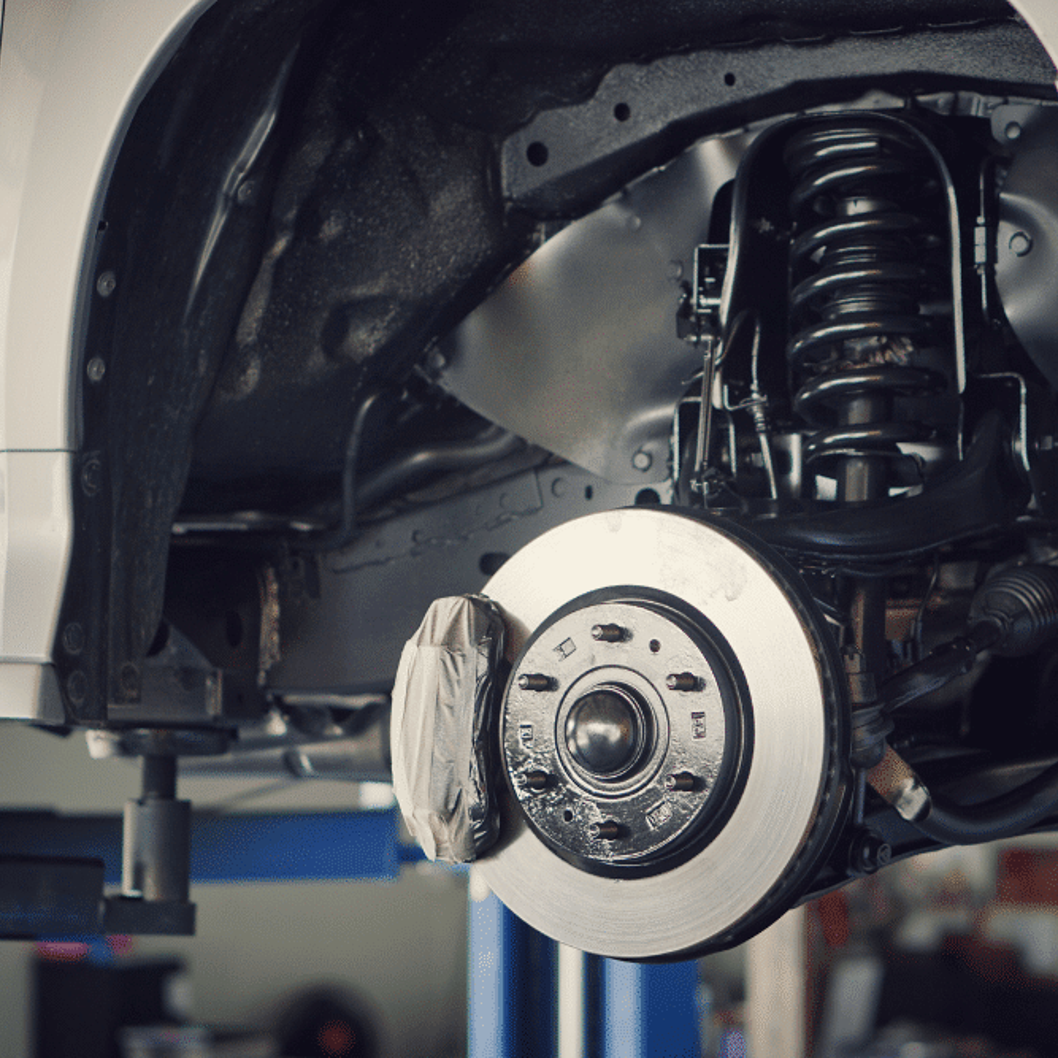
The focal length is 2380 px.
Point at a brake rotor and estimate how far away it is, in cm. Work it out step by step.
Location: (662, 736)
Edges: (655, 508), (668, 955)
Size in the image = √((668 - 655)² + (955 - 508)²) = 447 px
Physical size ≈ 32.3 cm
Distance = focal length · physical size / size in the image = 2380 · 32.3 / 447 = 172.0 cm
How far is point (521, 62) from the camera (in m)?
2.072
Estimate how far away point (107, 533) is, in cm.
193.4
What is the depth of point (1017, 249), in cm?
194.4
